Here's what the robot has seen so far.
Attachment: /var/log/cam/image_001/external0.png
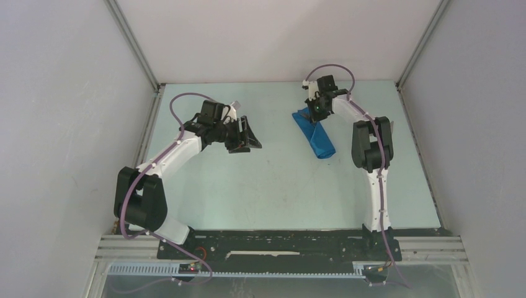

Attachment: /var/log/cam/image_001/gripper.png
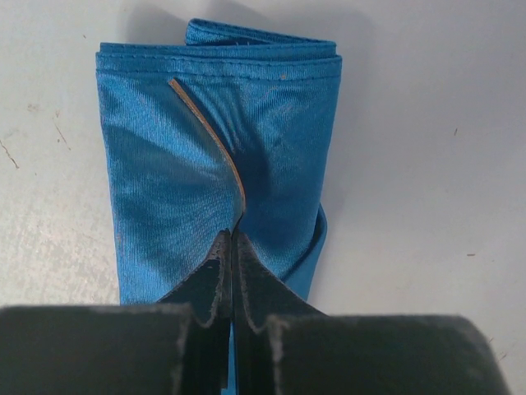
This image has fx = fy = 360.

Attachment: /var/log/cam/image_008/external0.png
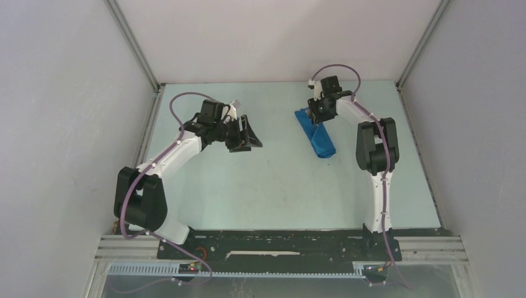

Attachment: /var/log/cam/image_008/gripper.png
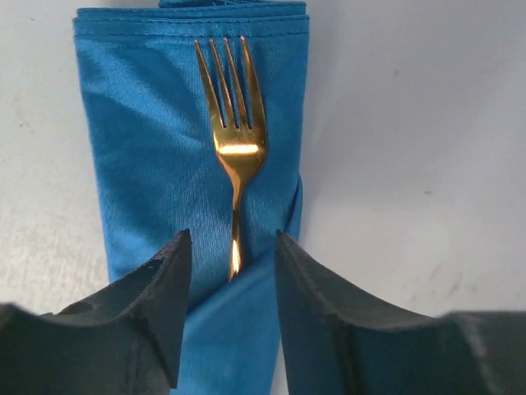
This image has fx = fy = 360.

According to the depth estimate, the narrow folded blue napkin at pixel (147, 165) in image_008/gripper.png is 15 centimeters from the camera.
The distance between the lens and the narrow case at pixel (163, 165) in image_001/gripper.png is 15 centimeters.
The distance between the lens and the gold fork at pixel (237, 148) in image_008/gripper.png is 15 centimeters.
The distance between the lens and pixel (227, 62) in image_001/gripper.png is 13 centimeters.
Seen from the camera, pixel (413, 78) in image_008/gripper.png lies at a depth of 16 centimeters.
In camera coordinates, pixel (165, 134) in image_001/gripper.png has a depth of 14 centimeters.
